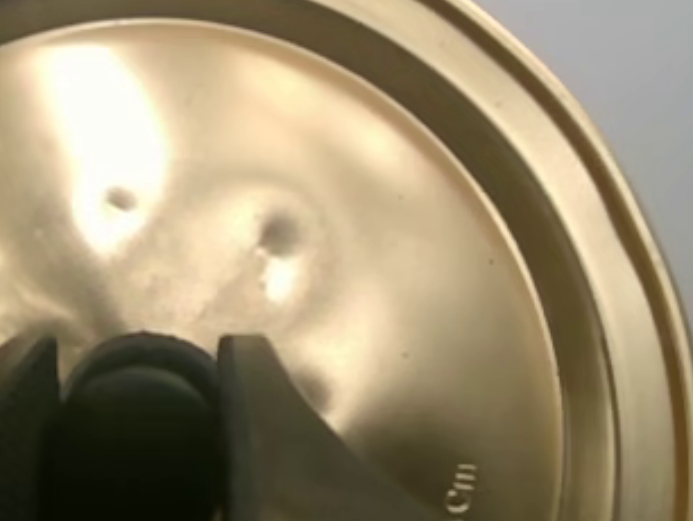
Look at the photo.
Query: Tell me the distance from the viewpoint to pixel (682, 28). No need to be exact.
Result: The depth is 41 centimeters.
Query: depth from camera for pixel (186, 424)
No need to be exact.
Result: 12 centimeters.
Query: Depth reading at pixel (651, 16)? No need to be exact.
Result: That's 40 centimeters.
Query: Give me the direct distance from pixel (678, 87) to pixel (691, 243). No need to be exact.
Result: 8 centimeters
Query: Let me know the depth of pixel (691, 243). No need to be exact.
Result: It's 44 centimeters away.
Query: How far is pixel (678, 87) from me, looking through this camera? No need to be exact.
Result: Roughly 41 centimeters.
